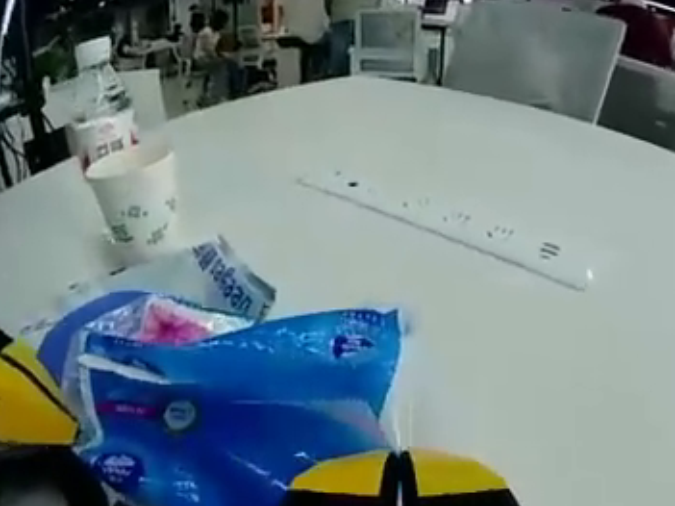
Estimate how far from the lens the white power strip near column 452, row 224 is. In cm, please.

34.2 cm.

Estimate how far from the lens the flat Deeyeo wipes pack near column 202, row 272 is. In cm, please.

27.5 cm.

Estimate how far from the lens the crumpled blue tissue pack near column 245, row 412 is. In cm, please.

13.9 cm.

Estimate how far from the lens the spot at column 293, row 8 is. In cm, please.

291.6 cm.

